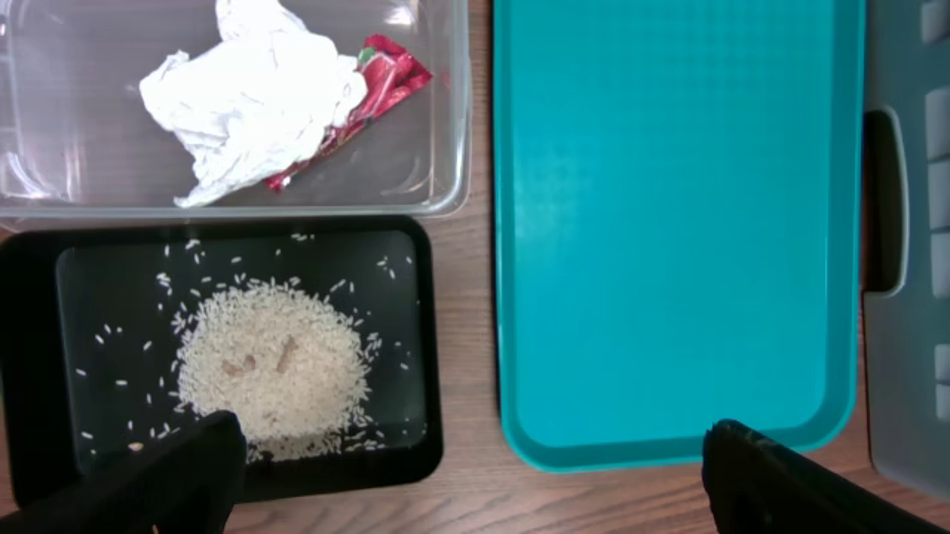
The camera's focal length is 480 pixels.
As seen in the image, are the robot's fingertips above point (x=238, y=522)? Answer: Yes.
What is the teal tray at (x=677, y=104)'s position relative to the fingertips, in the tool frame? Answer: Right 0.160 m, up 0.021 m, forward 0.330 m.
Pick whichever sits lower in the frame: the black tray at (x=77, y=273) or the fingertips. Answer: The fingertips.
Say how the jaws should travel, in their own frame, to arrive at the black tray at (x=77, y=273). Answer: Left 0.277 m, down 0.077 m, forward 0.224 m.
